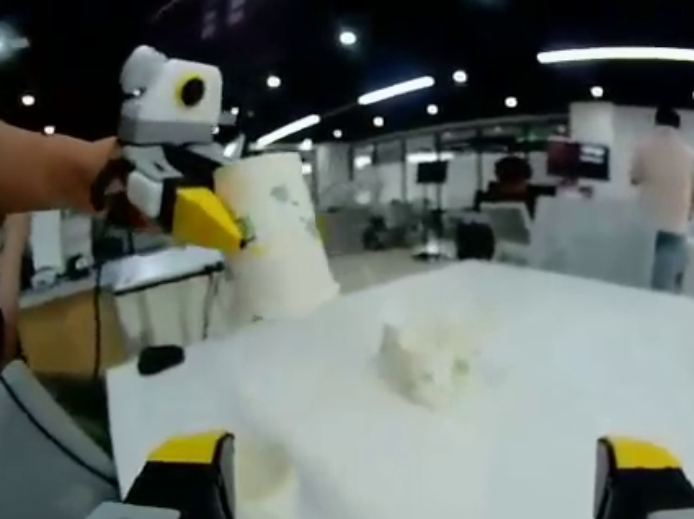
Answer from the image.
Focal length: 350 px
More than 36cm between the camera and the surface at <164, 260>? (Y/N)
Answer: Y
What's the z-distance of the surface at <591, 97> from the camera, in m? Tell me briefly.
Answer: From where the picture was taken, the surface at <591, 97> is about 3.78m away.
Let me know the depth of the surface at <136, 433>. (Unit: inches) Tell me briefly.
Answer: Along the camera's viewing axis, the surface at <136, 433> is 14in out.
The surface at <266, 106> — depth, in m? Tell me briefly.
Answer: The surface at <266, 106> appears at a camera distance of 5.51m.
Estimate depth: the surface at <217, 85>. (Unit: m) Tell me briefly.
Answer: From where the picture was taken, the surface at <217, 85> is about 0.23m away.
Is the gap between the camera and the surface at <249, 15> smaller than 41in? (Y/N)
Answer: Y
